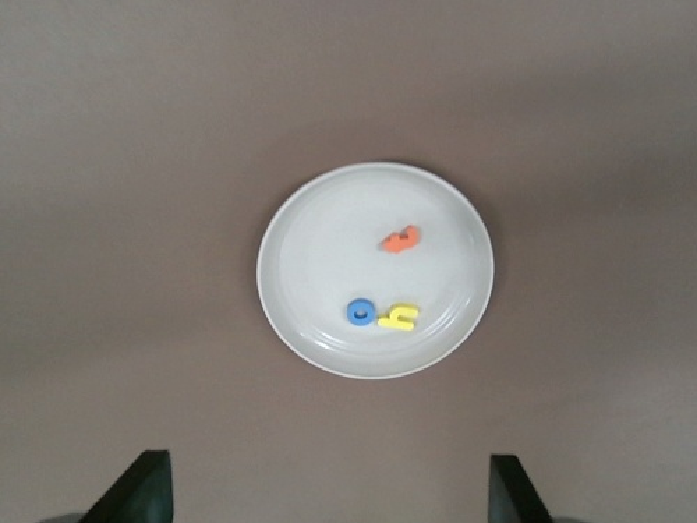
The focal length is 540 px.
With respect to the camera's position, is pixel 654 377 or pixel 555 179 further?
pixel 654 377

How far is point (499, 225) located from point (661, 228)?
0.144 m

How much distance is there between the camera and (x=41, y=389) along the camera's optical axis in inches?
20.56

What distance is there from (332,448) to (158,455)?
0.431 m

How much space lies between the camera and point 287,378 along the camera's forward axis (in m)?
0.519

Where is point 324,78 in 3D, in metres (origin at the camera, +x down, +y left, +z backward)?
(-0.139, 0.018, -0.414)

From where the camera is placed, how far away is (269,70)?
1.352ft

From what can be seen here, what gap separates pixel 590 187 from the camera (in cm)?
44.6

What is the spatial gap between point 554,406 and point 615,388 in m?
0.063

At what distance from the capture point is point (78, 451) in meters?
0.551

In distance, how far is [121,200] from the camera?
1.479 ft

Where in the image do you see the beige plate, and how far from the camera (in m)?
[318,246], 0.463 m

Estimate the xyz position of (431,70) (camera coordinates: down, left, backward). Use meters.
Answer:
(-0.146, -0.064, -0.412)

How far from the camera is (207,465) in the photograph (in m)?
0.559

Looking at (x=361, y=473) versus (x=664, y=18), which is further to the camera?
(x=361, y=473)

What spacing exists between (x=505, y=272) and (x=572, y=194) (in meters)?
0.087

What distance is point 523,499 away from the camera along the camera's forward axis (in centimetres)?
11.9
